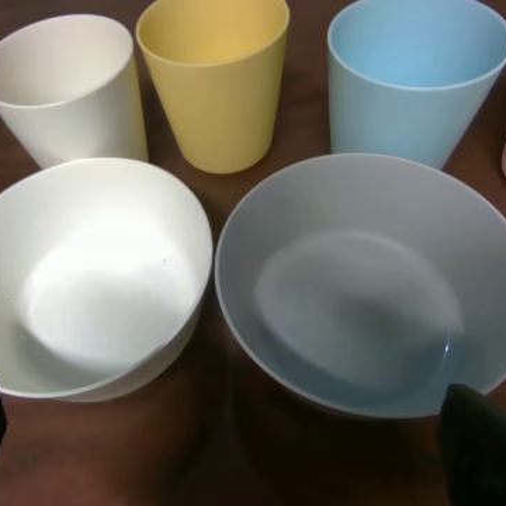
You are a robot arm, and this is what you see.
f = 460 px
To tow the white cup at pixel (56, 72) further from the centre of the photo, which side of it should the rope be tied to, left or right? left
If a line-scan sensor read this frame column by column starting from the right edge, which would it capture first, the yellow cup at pixel (212, 42) or the white cup at pixel (56, 72)? the yellow cup
Which of the gripper's sides, right or left, faces the blue cup at pixel (419, 49) from the wrist camera's view? right
Which half of the photo, right or left, would you crop off to get rid of the part of the grey bowl at pixel (375, 280)? right
Tap the blue cup at pixel (419, 49) on its side nearest the yellow cup at pixel (212, 42). Does it scoot left or right as the camera sees it? right
